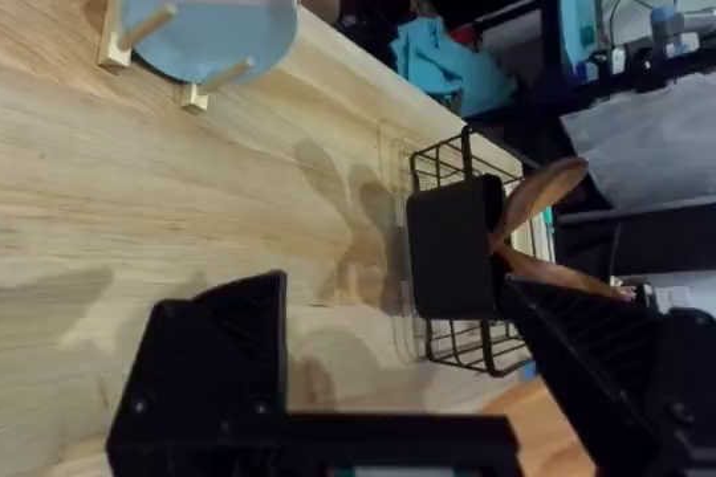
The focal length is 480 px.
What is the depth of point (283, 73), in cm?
47.4
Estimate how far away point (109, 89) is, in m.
0.330
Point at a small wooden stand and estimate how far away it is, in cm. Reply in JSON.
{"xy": [195, 92], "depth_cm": 36.5}
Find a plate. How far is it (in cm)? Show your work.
Location: (219, 32)
Edges: (139, 41), (292, 41)
Span in the image = 292 - 139 = 153 px
Physical span ~ 10.4 cm
Depth = focal length * physical span / span in the image = 480 * 10.4 / 153 = 32.6 cm
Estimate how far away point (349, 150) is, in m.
0.546
